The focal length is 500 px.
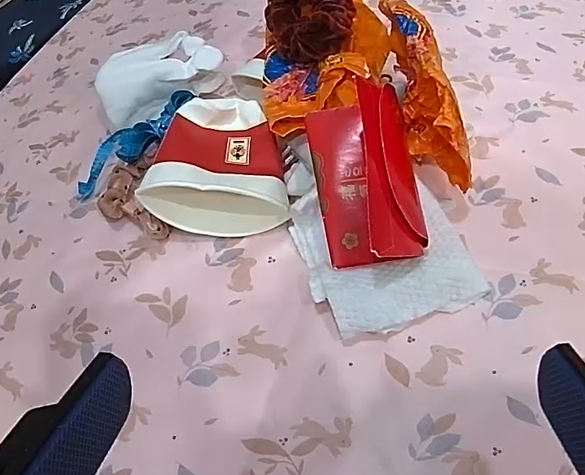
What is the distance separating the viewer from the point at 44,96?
0.452 meters

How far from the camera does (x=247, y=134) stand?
0.321 metres

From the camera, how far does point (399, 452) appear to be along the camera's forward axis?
0.713 ft

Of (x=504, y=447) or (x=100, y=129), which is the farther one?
(x=100, y=129)

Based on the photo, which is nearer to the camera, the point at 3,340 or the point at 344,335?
the point at 344,335

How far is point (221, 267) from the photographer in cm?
29.7

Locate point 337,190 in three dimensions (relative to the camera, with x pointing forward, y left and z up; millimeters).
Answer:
(260, -23, 24)

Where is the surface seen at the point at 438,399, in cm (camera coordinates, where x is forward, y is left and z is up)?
(23.0, -7.1, -8.1)

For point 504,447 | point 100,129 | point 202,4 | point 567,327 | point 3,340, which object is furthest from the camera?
point 202,4

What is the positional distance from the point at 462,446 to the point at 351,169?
0.492ft

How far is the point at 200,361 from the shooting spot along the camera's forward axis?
0.263 meters

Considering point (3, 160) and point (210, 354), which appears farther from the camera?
point (3, 160)

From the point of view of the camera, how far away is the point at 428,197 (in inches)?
10.81

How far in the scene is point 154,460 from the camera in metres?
0.234

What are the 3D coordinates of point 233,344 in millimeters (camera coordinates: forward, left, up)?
(267, 33, -58)

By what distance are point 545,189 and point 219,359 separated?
224 millimetres

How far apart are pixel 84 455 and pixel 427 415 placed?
179 mm

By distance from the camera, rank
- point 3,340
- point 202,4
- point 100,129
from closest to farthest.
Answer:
point 3,340
point 100,129
point 202,4

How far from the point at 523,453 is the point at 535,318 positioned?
75 millimetres

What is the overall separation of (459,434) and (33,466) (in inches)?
7.82

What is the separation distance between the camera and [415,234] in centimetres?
24.3

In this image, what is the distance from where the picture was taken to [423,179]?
307 mm

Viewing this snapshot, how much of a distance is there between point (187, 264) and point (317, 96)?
13.1 centimetres
